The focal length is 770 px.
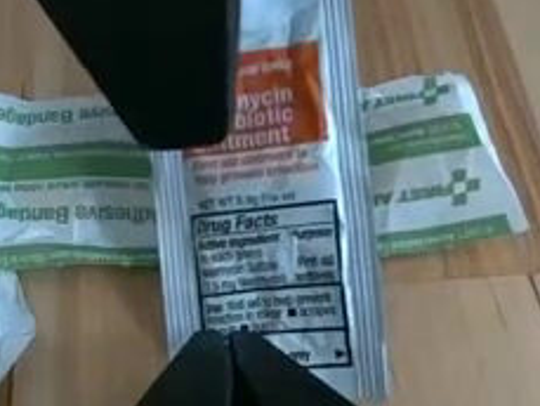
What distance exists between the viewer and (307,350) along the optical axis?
0.111 meters

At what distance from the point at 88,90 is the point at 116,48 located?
52mm

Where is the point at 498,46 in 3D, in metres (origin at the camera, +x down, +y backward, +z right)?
(-0.027, -0.142, 0.039)

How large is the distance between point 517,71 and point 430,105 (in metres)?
0.018

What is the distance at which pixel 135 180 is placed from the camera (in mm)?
121

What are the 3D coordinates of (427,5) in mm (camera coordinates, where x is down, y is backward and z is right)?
(-36, -146, 28)

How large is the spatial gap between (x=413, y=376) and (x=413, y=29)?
0.210 ft

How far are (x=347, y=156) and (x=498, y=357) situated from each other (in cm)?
3.7

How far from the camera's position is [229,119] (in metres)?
0.090

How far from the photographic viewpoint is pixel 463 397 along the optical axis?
4.37 inches

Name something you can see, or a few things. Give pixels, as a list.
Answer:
- orange band (277, 97)

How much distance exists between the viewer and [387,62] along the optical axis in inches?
5.47

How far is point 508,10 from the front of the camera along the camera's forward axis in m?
0.146

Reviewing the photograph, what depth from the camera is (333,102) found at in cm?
12.6

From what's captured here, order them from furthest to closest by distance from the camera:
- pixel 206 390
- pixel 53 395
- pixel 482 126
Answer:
1. pixel 482 126
2. pixel 53 395
3. pixel 206 390

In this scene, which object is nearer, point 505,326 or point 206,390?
point 206,390

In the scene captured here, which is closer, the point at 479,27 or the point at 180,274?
the point at 180,274

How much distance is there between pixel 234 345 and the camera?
100mm
